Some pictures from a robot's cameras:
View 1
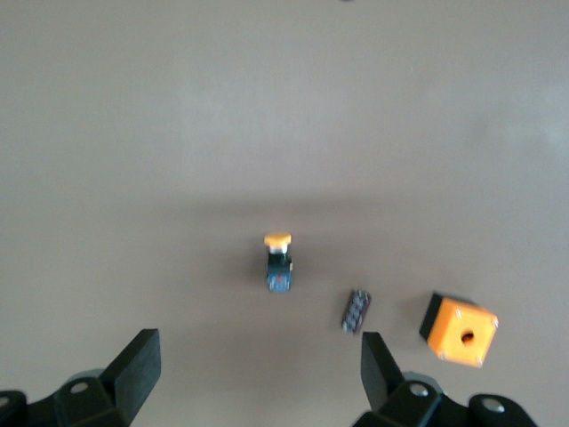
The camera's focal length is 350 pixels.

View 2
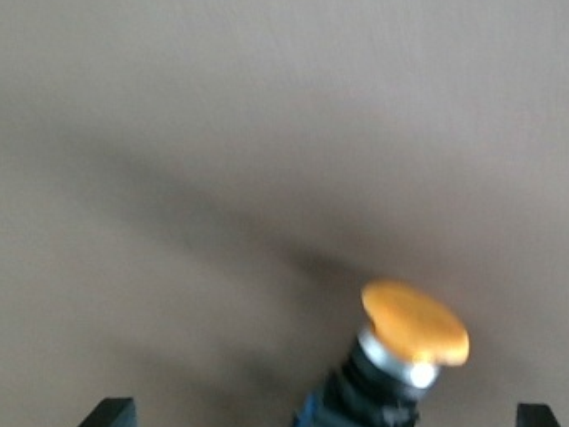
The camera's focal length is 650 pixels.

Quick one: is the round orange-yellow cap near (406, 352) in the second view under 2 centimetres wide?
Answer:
No
